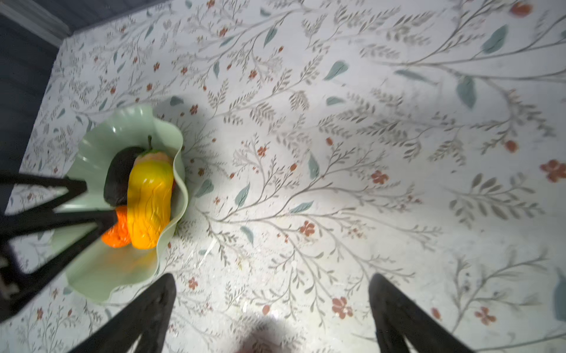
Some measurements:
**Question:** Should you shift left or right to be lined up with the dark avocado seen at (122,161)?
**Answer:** left

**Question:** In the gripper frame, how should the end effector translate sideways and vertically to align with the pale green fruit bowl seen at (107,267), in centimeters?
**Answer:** left by 21.1; down by 13.1

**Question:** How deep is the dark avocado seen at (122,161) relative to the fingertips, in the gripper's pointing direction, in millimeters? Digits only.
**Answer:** 195

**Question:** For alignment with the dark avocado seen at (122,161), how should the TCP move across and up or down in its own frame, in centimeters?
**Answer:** left by 20.6; down by 2.4

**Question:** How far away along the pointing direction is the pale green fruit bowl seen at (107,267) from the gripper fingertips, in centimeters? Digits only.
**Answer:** 11.7

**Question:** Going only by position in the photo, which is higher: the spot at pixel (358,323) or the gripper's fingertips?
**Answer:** the gripper's fingertips

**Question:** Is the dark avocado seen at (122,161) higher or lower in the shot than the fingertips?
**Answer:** higher

